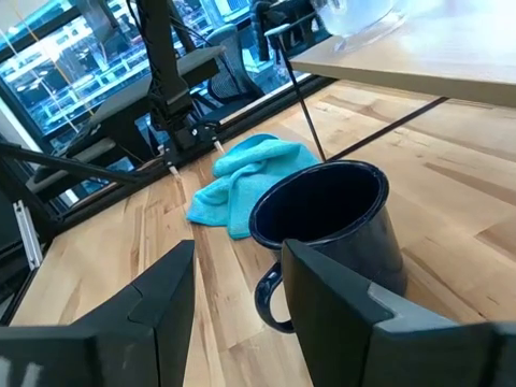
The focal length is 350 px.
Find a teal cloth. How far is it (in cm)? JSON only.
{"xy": [266, 157], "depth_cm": 51.4}
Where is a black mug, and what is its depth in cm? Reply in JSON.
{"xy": [321, 209], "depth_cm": 30.4}
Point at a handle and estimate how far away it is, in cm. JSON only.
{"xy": [271, 280], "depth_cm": 24.2}
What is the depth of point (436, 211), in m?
0.314
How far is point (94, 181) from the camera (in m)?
0.969
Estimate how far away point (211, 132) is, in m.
0.759
